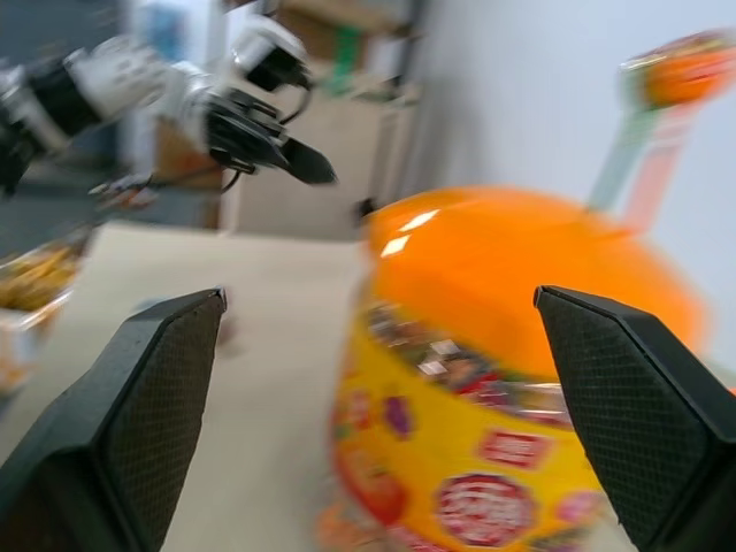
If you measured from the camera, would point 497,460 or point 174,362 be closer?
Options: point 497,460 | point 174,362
point 174,362
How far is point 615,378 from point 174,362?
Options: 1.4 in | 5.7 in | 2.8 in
2.8 in
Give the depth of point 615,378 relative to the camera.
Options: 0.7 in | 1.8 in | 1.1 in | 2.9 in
2.9 in
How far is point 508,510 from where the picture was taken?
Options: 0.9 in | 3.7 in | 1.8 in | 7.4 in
7.4 in
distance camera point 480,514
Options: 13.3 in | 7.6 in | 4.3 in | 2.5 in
7.6 in
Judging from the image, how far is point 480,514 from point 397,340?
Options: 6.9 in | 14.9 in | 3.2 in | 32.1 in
3.2 in
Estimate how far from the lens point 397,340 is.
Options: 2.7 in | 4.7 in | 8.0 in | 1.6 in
8.0 in
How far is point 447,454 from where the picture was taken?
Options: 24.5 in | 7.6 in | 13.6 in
7.6 in
